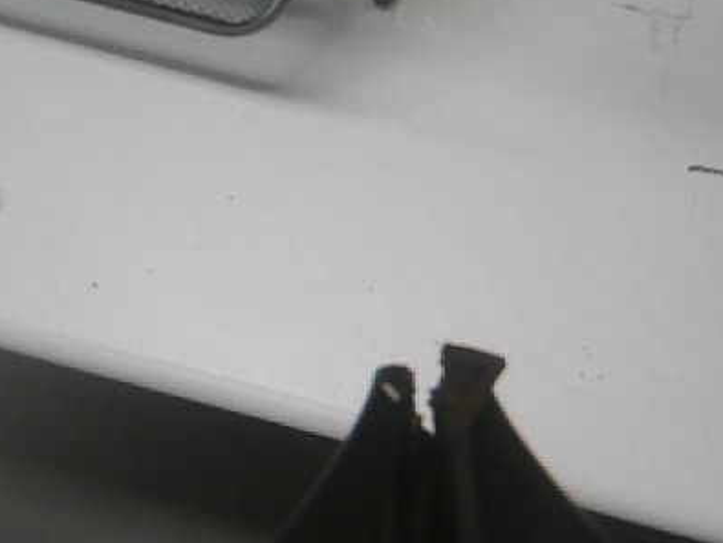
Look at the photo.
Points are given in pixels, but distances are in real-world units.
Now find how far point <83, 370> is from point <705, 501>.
about 9.1 inches
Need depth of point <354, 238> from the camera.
about 14.1 inches
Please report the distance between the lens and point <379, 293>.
about 13.8 inches
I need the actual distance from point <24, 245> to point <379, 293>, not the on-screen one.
about 5.6 inches
